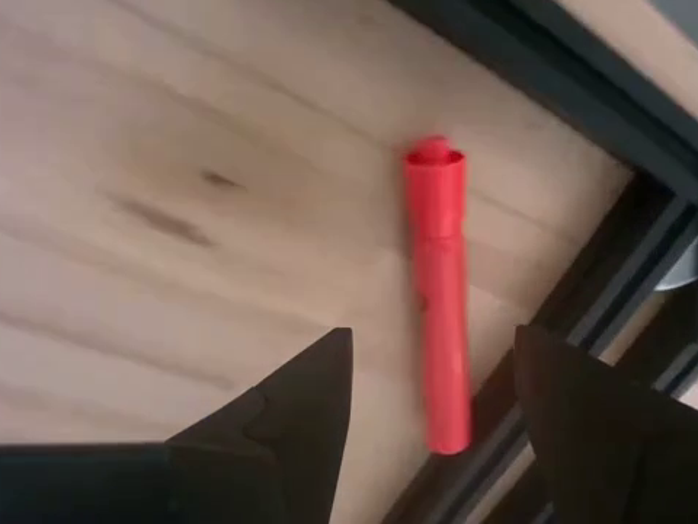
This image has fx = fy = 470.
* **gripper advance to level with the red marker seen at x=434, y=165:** 4 cm
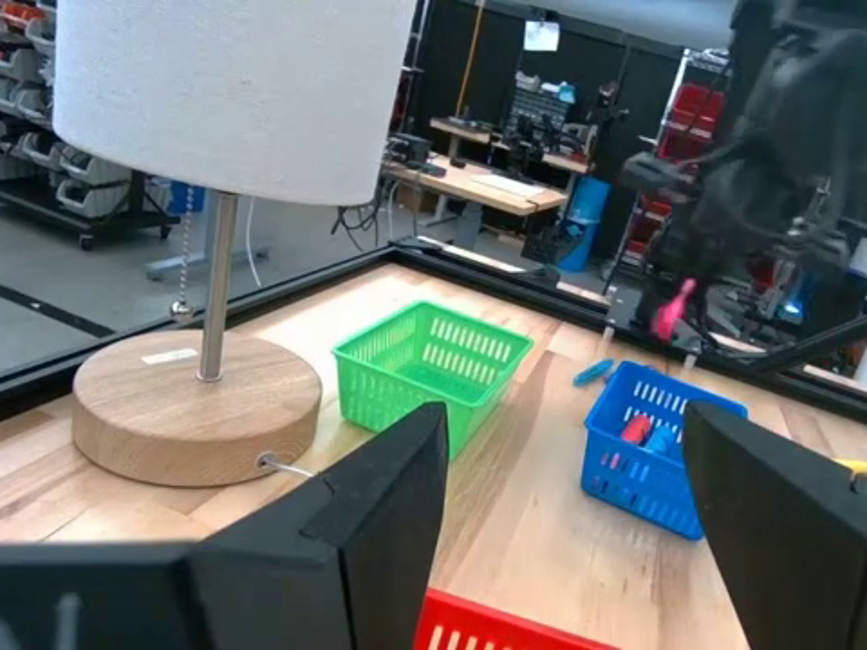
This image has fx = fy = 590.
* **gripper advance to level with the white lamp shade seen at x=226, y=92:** 18 cm
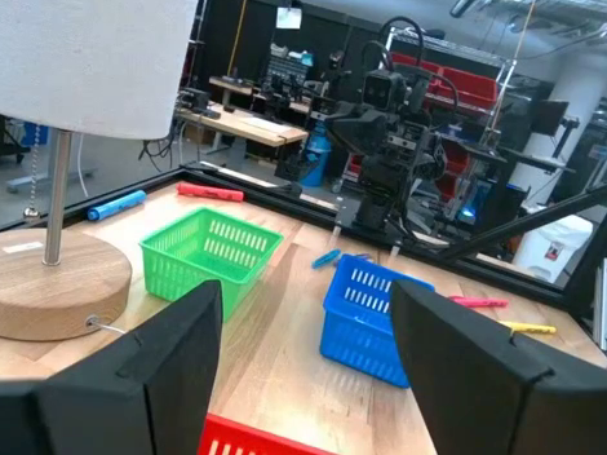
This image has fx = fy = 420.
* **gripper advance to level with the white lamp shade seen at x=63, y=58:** 18 cm
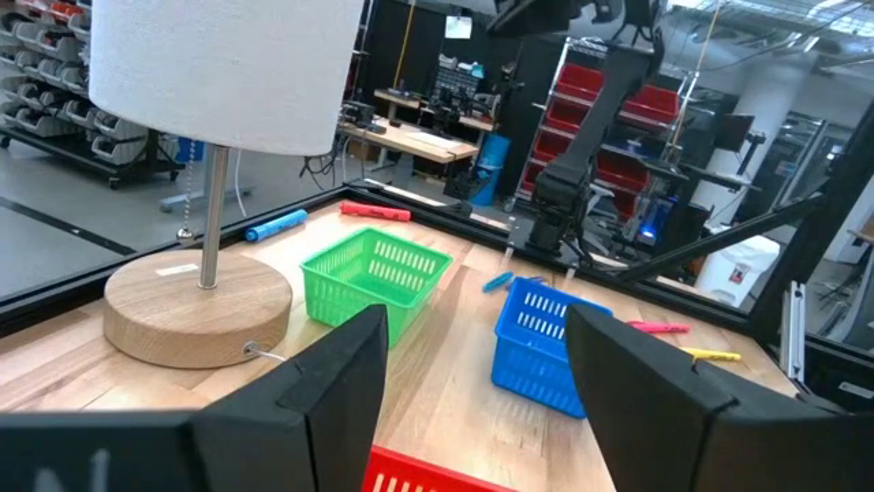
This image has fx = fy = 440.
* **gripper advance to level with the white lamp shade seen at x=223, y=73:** 19 cm
